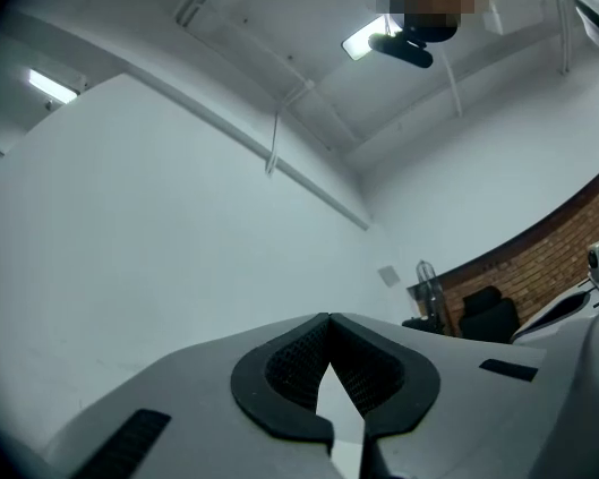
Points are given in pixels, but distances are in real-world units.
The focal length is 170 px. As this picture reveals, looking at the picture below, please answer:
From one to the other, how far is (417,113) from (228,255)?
242.1 centimetres

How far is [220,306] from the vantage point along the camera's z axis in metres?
0.502

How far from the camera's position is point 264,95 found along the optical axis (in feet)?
4.512

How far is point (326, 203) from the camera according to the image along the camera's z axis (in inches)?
53.24

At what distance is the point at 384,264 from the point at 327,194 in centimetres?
84.8

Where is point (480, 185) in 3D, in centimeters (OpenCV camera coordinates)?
(169.8, -50.4, 104.1)

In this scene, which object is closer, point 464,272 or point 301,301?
point 301,301

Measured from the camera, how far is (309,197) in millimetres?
1203

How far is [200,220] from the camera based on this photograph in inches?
22.84

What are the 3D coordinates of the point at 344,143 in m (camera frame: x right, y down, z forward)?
(0.553, -1.229, 1.927)

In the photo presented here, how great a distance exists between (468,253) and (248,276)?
65.38 inches

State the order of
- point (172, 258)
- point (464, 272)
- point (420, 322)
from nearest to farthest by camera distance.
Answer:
1. point (172, 258)
2. point (420, 322)
3. point (464, 272)

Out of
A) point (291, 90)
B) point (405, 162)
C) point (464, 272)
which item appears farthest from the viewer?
point (405, 162)

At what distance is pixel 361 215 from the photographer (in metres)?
1.660

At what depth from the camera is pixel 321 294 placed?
0.831 m

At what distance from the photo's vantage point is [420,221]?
4.718 feet

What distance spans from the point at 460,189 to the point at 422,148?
75.5 centimetres

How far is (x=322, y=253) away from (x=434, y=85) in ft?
7.950

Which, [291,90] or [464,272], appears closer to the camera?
[464,272]

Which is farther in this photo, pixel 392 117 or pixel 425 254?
pixel 392 117

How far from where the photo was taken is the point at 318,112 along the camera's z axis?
1624mm

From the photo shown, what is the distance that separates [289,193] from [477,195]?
1.708 m

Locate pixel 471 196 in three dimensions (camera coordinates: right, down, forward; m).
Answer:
(1.598, -0.392, 1.100)
